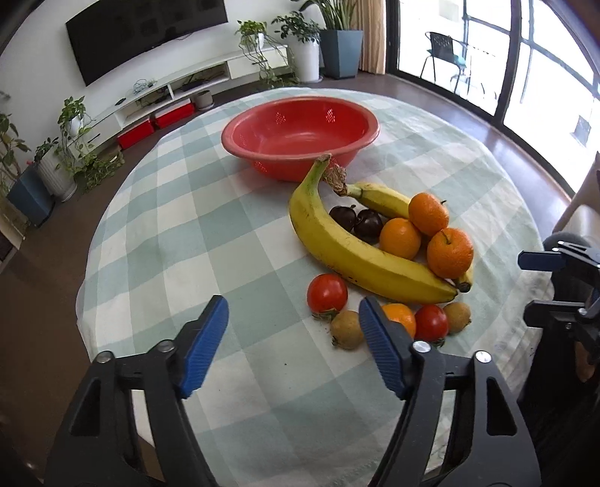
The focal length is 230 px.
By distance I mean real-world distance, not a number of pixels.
Point x=157, y=107 and point x=310, y=49: distance?
Answer: ~140.9 centimetres
Does point x=460, y=284 sit beyond the 10 centimetres mark from the camera?
Answer: Yes
Report the depth value at point x=157, y=107.
Answer: ~143.6 centimetres
If you measured from the camera, how much farther would point x=194, y=167 be than point x=369, y=301?
Answer: ~23.4 centimetres
Say the depth of point x=432, y=261.
Answer: ~16.4 centimetres
Length of the straight line joining point x=460, y=284 and point x=166, y=112?
Answer: ~218.2 centimetres
What's the z-distance of point x=166, y=112 from the camera?
Answer: ~155.0 centimetres
Let me know the depth of point x=310, y=49.
Answer: ~152.6 centimetres
